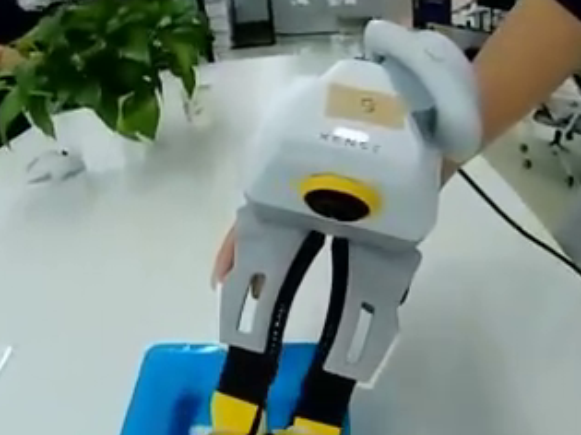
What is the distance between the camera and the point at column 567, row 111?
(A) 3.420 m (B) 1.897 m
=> B
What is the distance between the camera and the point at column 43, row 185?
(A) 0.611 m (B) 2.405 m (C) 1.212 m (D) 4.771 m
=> A
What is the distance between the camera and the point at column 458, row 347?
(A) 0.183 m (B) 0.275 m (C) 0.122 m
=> B
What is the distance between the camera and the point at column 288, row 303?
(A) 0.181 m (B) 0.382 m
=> A
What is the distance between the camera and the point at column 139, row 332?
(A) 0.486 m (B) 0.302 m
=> B
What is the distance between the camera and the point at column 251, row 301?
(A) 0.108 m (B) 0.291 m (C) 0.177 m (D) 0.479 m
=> C
